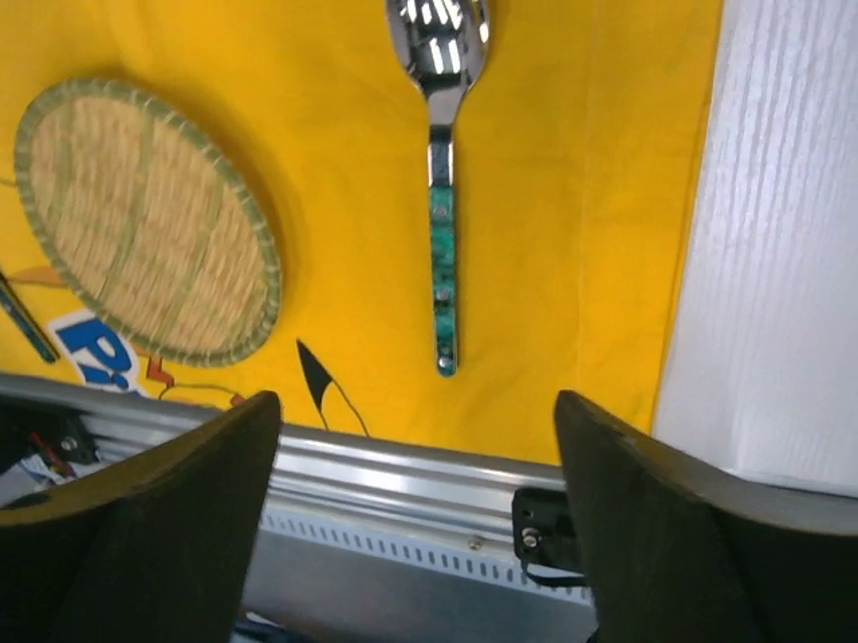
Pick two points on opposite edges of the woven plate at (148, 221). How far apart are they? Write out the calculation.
Actual size ≈ 17.9 cm
Edge pixels: (31, 104), (266, 339)
Size in the image = √((266 - 31)² + (339 - 104)²) = 332 px
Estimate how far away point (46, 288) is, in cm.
39.6
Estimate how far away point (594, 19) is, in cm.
19.5
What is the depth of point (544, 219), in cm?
24.3
